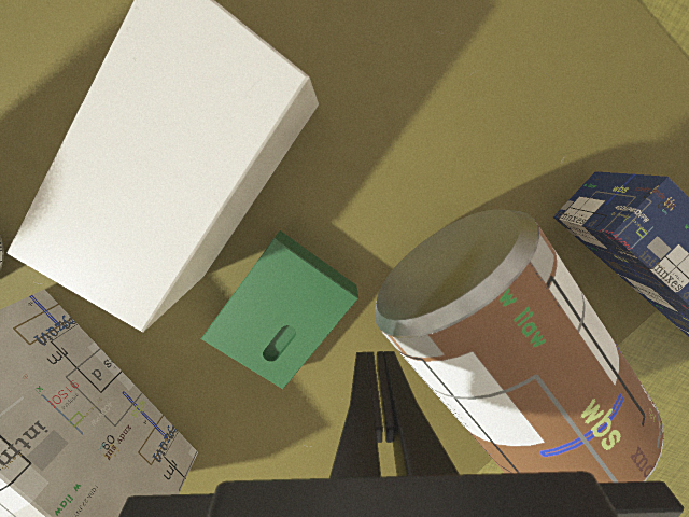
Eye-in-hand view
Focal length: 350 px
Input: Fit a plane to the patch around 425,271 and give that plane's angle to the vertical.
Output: 0 deg
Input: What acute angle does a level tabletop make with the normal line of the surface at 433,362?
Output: 47 deg
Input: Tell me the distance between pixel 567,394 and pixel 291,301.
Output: 11.6 centimetres
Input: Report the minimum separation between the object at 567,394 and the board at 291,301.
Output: 0.9 centimetres
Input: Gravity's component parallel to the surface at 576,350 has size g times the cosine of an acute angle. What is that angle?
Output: 63 deg
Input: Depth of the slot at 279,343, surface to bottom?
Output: 0.5 centimetres
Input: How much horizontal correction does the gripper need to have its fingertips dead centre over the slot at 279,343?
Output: 4.7 centimetres
